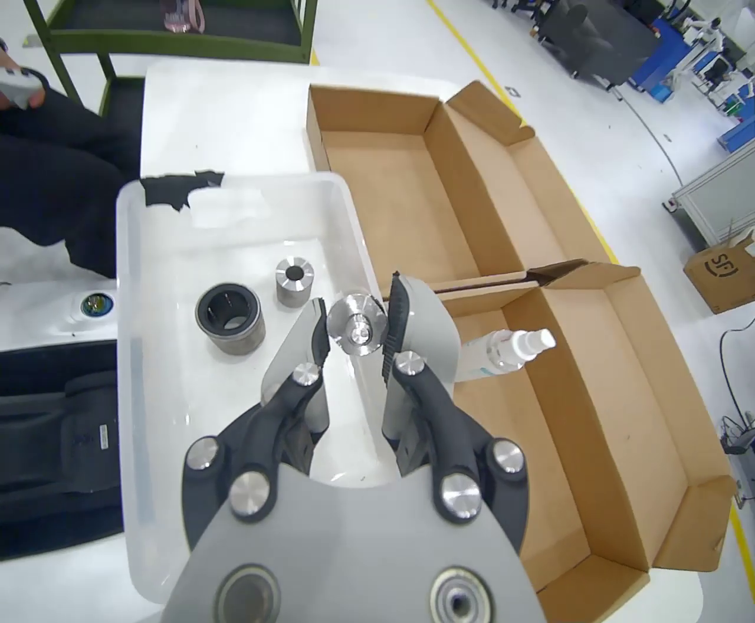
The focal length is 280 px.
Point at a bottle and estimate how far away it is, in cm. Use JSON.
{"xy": [502, 351], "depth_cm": 24.2}
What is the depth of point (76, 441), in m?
0.456
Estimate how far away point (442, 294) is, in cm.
29.5
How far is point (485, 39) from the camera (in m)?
2.186
